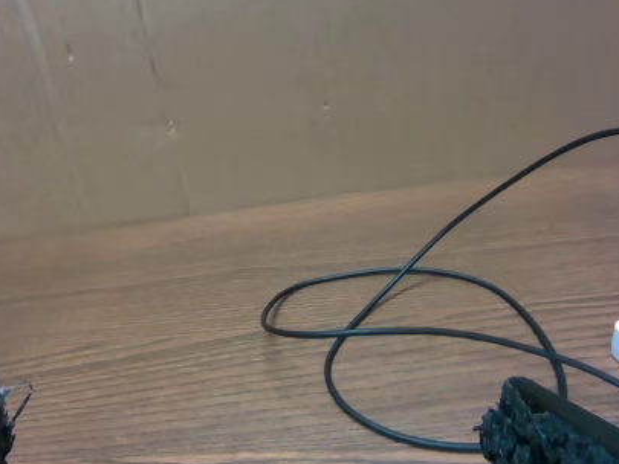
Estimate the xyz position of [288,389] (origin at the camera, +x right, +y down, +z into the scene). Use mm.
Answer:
(-16, 112, 353)

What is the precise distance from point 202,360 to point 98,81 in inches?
15.05

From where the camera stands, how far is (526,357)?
35.6 centimetres

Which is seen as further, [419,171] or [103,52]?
[419,171]

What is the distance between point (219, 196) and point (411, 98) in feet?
0.876

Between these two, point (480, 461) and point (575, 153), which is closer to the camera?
point (480, 461)

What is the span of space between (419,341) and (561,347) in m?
0.094

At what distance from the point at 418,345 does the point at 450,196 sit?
0.858ft

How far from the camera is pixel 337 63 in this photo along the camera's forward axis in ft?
1.882

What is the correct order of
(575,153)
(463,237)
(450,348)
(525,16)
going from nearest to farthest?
1. (450,348)
2. (463,237)
3. (525,16)
4. (575,153)

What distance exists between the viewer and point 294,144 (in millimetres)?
614

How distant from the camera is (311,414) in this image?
0.332 m

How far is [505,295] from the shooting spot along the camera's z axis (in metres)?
0.416

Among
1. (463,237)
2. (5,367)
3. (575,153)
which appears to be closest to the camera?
(5,367)

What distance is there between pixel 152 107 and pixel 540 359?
48.6 centimetres

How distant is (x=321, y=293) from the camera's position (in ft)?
1.483

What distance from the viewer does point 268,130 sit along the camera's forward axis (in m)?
0.607

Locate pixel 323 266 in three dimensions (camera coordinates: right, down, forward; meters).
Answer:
(0.012, 0.034, 0.494)

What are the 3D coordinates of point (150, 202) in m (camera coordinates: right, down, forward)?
(-0.213, -0.040, 0.645)

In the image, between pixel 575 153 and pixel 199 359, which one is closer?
pixel 199 359

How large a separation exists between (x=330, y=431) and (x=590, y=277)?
256mm

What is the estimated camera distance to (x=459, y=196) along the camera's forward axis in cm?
59.0

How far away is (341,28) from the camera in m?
0.557
